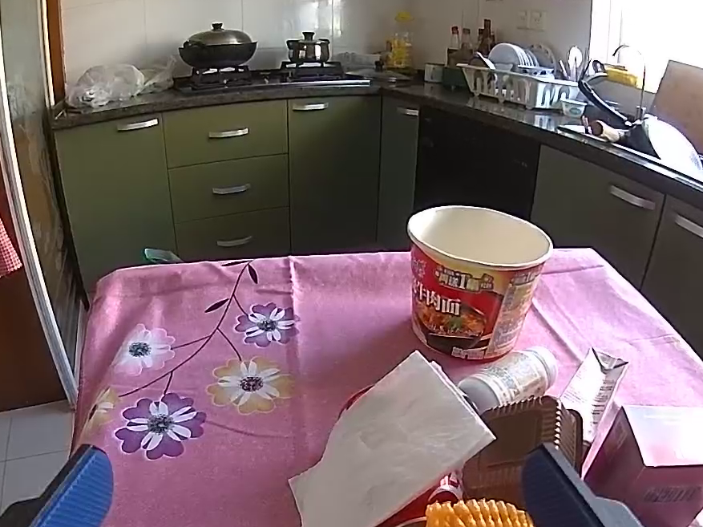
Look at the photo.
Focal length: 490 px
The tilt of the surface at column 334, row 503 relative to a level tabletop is 55°.
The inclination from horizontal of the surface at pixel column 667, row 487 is 88°.
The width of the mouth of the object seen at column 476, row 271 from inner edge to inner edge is 12.4 centimeters.
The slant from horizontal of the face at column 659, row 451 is 4°.
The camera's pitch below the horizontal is 27°.
